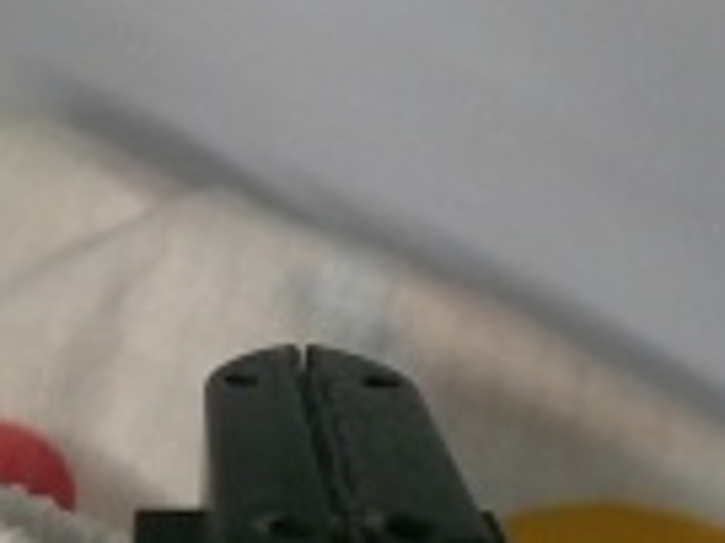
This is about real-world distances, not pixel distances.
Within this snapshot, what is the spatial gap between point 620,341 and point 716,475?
0.029m

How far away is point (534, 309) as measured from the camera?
0.454 feet

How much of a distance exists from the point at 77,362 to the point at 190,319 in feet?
0.041

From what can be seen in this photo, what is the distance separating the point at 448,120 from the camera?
14.9 centimetres

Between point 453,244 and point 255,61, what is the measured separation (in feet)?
0.129

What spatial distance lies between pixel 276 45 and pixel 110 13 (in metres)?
0.028

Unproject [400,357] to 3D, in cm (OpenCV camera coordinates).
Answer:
(0.3, 0.8, 11.4)

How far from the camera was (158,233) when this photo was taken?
0.122 metres

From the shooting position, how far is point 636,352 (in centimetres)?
13.4

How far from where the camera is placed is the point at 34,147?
0.132 m

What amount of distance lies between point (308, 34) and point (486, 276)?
0.140ft

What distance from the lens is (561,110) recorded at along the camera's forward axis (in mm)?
146

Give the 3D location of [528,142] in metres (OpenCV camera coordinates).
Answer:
(0.019, -0.015, 0.145)

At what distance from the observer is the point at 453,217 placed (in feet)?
0.472

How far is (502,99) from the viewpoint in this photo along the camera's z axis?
148 millimetres

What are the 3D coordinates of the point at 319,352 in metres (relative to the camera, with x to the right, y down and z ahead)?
(-0.004, 0.008, 0.111)

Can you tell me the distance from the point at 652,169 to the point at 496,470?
46 millimetres

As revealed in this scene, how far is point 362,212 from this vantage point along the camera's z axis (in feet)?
0.477
